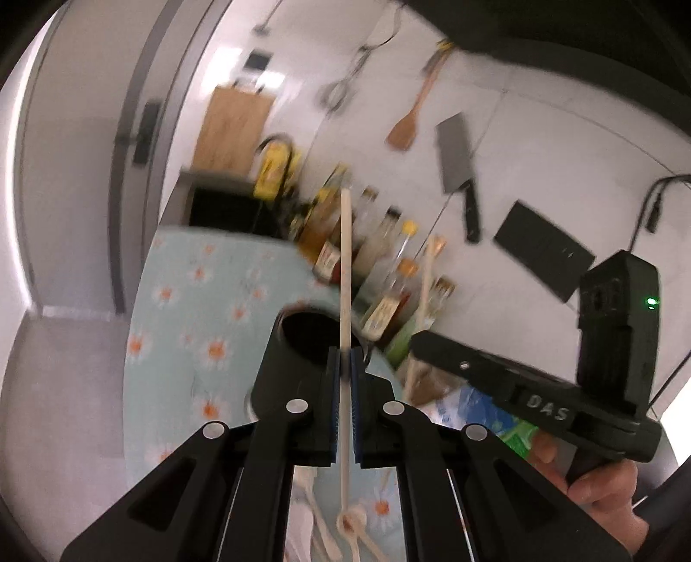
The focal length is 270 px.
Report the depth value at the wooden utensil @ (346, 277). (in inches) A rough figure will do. 5 in
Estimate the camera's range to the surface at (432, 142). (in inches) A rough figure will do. 21 in
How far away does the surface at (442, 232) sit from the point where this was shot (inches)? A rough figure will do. 20 in
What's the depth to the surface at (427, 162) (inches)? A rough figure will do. 22 in
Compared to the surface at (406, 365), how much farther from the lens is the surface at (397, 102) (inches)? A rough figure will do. 6 in
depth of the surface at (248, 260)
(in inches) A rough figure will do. 25 in
